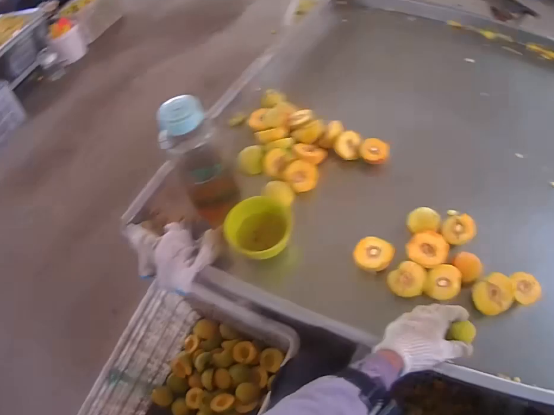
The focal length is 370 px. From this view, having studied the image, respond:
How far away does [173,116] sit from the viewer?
0.535m

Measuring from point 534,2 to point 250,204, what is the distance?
2381mm

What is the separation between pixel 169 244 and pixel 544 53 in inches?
48.12

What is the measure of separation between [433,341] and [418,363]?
0.120 ft

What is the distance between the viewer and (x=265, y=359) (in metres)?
0.858

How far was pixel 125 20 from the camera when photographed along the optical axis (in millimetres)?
2263

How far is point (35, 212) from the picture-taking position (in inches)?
76.78

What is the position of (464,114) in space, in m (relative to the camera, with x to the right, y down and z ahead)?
(0.449, -0.218, 0.774)

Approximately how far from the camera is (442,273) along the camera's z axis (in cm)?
54.8

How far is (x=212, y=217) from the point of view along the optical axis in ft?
2.404

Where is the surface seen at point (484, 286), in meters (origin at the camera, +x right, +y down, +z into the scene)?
(0.338, 0.137, 0.524)

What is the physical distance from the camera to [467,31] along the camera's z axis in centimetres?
95.7

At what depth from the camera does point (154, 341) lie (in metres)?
0.830

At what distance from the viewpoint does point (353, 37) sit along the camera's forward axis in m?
1.004

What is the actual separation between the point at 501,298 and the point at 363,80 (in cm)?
63.2

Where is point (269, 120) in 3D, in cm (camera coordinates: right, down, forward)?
(-1.8, -19.5, 81.0)
